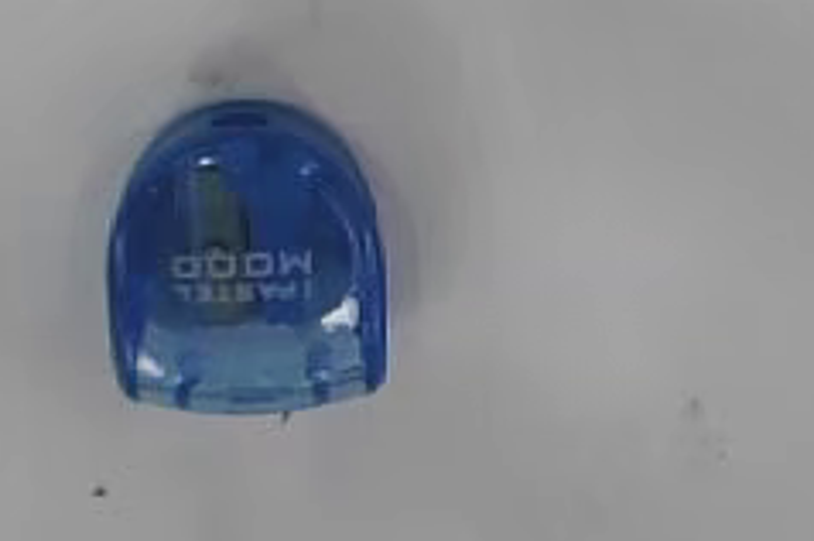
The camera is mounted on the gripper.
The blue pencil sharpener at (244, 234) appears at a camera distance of 21 centimetres.
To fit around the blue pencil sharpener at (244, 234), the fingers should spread 3 centimetres.
